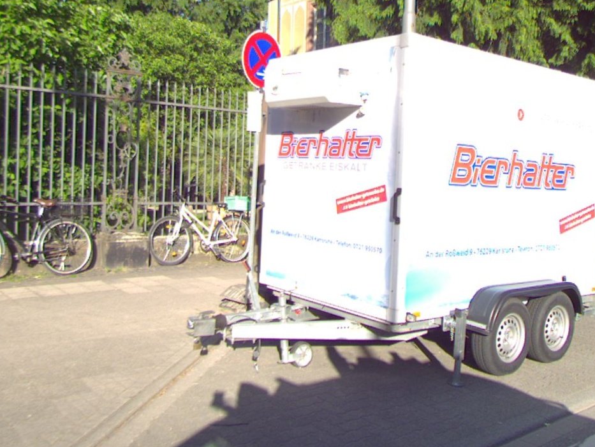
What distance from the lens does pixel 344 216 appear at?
5116mm

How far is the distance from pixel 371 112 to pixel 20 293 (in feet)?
14.5

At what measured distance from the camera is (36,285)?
7.37 m

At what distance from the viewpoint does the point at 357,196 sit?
16.4 ft

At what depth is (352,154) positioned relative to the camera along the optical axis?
5.03 m

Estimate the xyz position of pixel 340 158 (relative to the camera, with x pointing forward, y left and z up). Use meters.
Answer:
(5.15, -0.35, 0.52)

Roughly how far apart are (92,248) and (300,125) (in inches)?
173

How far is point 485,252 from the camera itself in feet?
17.1

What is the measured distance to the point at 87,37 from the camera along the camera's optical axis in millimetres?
9343

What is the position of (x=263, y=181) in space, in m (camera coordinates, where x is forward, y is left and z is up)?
(5.96, 0.32, 0.39)

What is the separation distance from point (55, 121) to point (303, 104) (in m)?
6.03

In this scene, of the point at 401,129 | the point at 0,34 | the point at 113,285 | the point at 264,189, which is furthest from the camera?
the point at 0,34

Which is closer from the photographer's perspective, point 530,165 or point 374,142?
point 374,142

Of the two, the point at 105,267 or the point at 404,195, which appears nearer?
the point at 404,195

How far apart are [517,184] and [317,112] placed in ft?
5.95

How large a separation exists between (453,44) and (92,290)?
4.77 metres

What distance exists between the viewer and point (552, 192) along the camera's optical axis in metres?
5.77

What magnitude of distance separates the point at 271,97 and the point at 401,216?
1.53 meters

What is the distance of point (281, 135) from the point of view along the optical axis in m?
5.79

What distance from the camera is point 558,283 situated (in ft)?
18.4

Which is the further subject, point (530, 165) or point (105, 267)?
point (105, 267)

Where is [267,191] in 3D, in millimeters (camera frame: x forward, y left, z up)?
(5936, 279, 291)

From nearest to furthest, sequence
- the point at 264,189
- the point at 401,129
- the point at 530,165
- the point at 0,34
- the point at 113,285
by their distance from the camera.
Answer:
the point at 401,129
the point at 530,165
the point at 264,189
the point at 113,285
the point at 0,34
